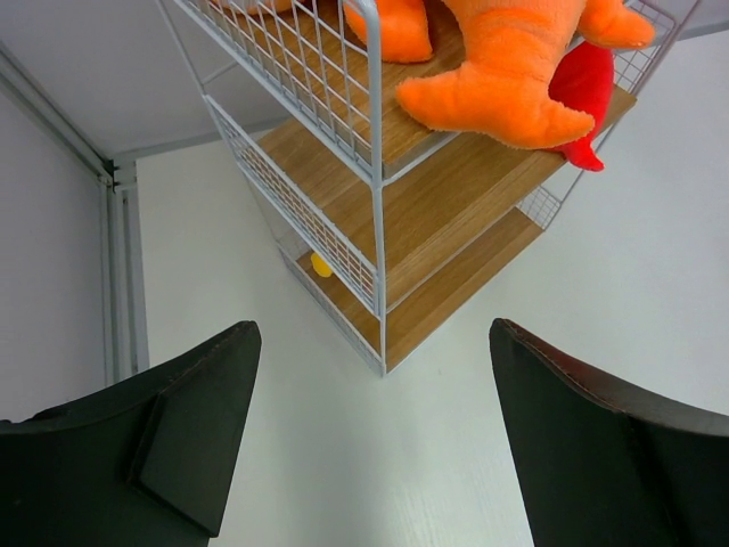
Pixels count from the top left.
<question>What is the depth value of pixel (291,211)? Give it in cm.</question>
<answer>Around 35.8cm.</answer>
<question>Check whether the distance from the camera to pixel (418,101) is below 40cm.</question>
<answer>Yes.</answer>
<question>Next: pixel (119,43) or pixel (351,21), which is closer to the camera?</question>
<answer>Pixel (351,21).</answer>
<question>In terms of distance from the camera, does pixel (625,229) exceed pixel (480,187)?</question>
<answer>Yes.</answer>
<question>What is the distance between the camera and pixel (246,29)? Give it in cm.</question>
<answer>Around 19.7cm.</answer>
